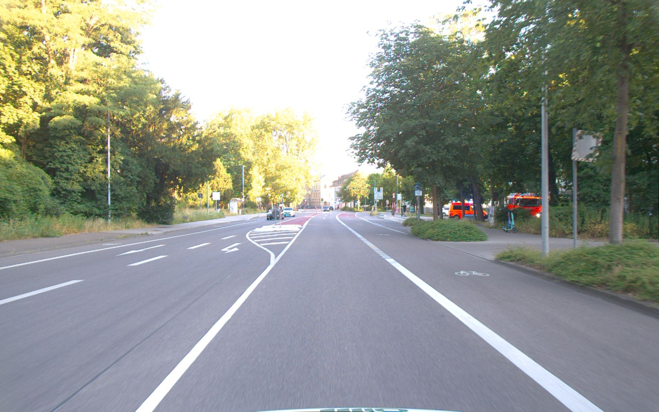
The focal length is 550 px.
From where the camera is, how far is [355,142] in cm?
3208

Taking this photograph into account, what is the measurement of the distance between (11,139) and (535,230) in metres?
28.0

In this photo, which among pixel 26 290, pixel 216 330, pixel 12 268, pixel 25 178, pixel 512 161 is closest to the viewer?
pixel 216 330

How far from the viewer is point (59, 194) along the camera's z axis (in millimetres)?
34834

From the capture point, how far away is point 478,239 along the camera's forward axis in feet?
81.0

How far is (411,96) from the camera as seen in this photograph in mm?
29149

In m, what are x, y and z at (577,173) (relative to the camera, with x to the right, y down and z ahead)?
(6.59, -0.74, 15.05)

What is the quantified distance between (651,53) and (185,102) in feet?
129

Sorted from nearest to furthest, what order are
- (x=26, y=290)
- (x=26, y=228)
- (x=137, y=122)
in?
(x=26, y=290) → (x=26, y=228) → (x=137, y=122)

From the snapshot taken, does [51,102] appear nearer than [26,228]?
No

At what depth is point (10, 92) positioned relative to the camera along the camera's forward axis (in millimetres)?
32125

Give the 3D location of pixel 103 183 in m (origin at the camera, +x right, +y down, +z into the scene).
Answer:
(-15.02, -1.20, 35.92)

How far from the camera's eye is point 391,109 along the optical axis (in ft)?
108

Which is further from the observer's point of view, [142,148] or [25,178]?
[142,148]

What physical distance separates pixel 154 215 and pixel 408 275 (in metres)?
36.3

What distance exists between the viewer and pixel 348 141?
31.8 meters

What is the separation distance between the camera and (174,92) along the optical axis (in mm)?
45978

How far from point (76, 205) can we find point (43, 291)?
25920 mm

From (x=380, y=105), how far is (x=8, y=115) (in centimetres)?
2098

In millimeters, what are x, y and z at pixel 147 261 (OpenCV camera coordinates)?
(-5422, 1614, 16028)

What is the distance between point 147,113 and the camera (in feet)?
128

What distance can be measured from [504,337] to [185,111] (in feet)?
138

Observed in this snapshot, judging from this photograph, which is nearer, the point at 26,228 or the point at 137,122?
the point at 26,228
